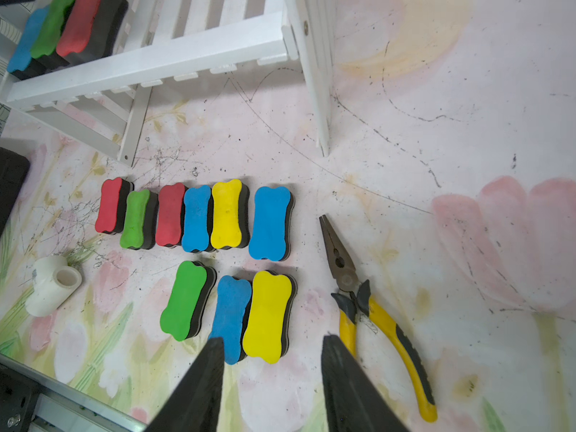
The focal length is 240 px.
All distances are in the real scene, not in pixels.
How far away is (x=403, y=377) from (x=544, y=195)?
174mm

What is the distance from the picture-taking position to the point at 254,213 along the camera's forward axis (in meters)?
0.270

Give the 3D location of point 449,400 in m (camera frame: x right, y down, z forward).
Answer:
(0.119, 0.128, 0.192)

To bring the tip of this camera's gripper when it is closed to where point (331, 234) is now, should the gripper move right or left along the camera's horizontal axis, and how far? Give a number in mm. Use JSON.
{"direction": "right", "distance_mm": 46}

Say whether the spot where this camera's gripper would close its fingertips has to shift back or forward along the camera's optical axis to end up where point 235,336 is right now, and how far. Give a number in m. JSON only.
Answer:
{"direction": "forward", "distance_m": 0.128}

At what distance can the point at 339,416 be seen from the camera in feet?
0.239

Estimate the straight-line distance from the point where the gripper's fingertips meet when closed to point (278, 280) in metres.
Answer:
0.131

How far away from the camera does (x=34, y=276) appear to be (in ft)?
0.958

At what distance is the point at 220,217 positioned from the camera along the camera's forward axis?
256 mm

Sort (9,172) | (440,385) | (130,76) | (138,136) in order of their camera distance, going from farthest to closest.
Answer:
(9,172), (138,136), (440,385), (130,76)

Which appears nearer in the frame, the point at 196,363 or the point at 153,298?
the point at 196,363

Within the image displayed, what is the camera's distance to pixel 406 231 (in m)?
0.226

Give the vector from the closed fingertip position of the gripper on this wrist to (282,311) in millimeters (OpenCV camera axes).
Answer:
(1, 31, 123)

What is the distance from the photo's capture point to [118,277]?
301mm

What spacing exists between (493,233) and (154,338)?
344mm

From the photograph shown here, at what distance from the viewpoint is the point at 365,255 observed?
231 millimetres

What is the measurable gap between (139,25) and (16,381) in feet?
1.430

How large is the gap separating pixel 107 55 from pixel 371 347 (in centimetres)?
31.8

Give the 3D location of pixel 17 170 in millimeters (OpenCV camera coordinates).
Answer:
(-486, -76, 394)

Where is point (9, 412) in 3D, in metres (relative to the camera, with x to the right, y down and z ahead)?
(-0.355, 0.234, 0.285)

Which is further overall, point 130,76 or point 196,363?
point 130,76

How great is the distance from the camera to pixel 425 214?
0.226m

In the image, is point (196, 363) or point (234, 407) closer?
point (196, 363)

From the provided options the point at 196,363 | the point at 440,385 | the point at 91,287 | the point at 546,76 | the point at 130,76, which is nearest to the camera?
the point at 196,363

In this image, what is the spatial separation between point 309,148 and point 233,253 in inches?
5.46

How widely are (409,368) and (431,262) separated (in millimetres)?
80

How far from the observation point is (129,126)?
33.4 centimetres
